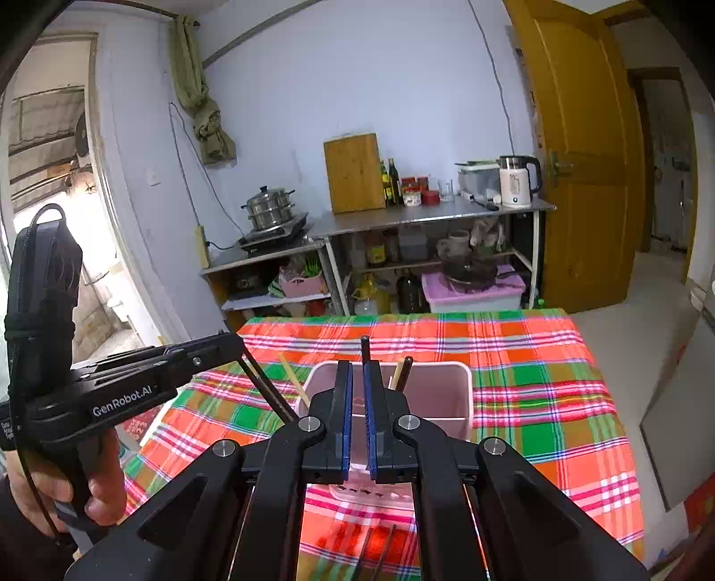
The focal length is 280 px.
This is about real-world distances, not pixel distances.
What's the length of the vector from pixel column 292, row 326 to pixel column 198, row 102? 158.0 cm.
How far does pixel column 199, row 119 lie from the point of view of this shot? 122.0 cm.
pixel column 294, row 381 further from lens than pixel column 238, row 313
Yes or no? No.
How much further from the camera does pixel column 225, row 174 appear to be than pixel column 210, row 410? 114.1 cm.
